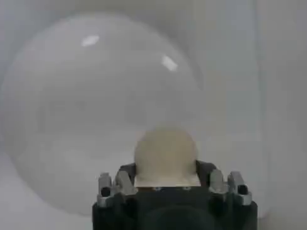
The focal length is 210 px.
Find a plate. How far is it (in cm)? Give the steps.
Position in the image: (68, 113)
Opposite edges: (13, 160), (173, 44)
Apparent size = sqrt((173 - 13)^2 + (160 - 44)^2) = 198 px
Physical size: about 31.0 cm
Depth = focal length * physical size / apparent size = 210 * 31.0 / 198 = 32.9 cm
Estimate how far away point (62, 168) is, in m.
0.316
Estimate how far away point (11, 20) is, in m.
0.289
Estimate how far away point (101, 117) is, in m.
0.336
